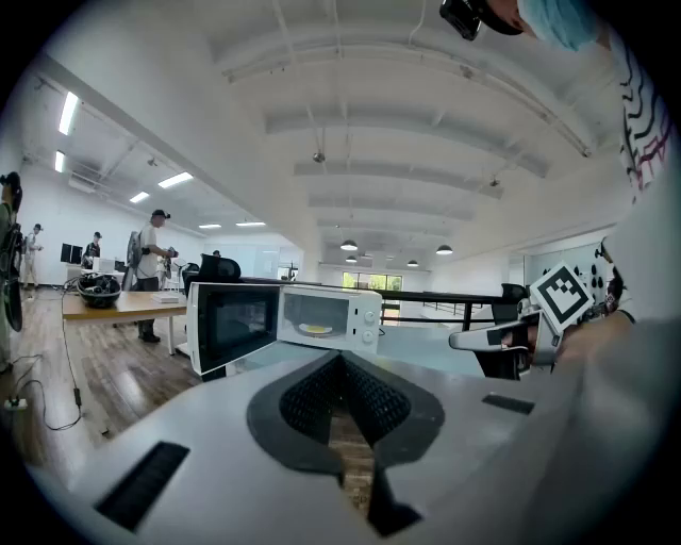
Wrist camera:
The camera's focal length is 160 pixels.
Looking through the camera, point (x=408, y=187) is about 12.0 feet away.
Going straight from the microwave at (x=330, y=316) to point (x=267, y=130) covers 10.8 feet.
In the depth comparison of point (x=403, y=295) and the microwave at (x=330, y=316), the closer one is the microwave at (x=330, y=316).
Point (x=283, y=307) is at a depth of 2.2 feet.
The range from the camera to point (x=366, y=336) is 1.9 feet.
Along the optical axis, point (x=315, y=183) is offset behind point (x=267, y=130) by 5.4 feet.
